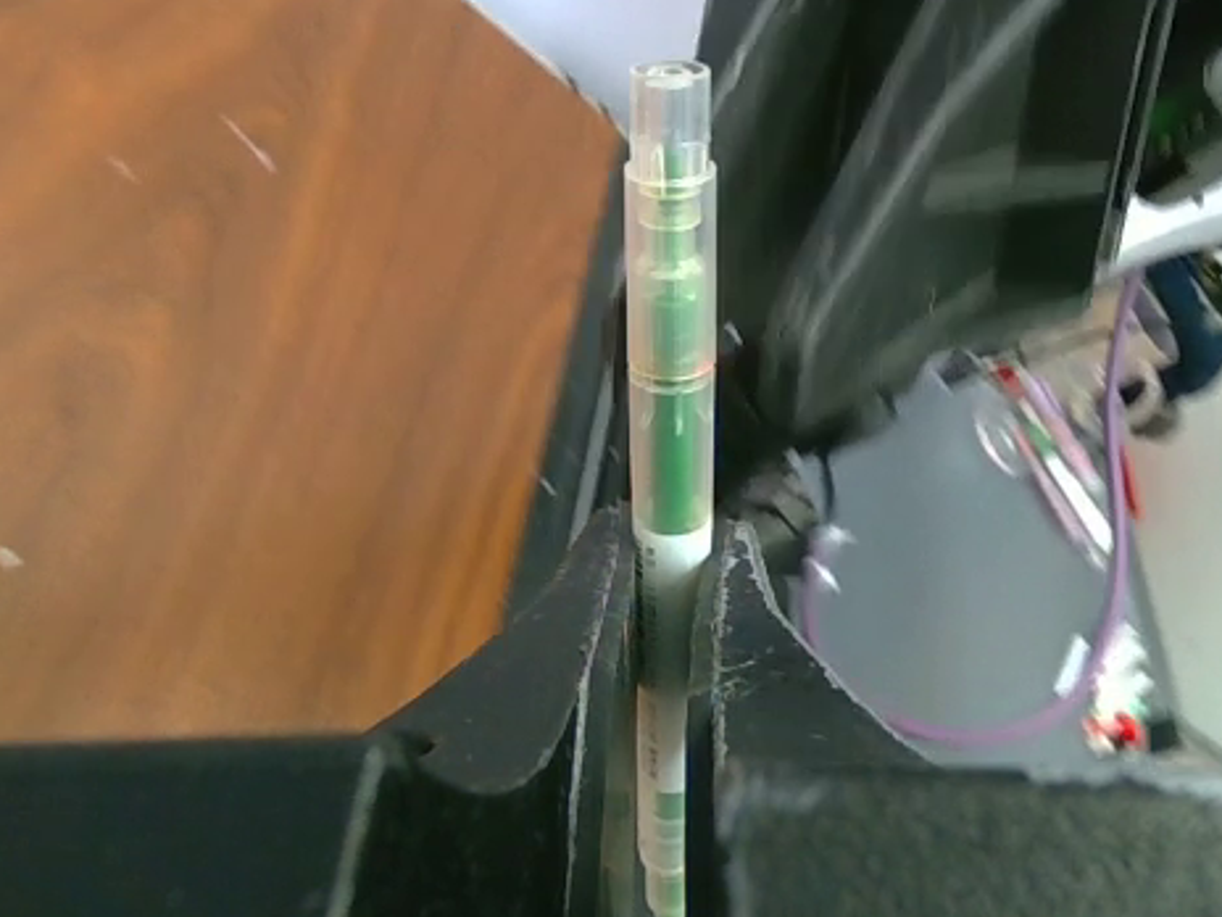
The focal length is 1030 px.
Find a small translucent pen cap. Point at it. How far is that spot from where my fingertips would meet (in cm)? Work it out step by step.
Where the fingertips would meet: at (673, 539), depth ≈ 14.8 cm
Small translucent pen cap: at (670, 90), depth ≈ 10.5 cm
Ahead = object depth − fingertip depth = 10.5 − 14.8 = -4.3 cm
Right of the fingertips ≈ 0.2 cm
Down from the fingertips ≈ -5.3 cm
Straight-line distance = √(ahead² + right² + down²) = √((-4.3)² + 0.2² + (-5.3)²) = 6.8 cm
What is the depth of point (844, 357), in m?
0.136
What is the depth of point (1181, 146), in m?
0.289
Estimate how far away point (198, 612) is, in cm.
32.9
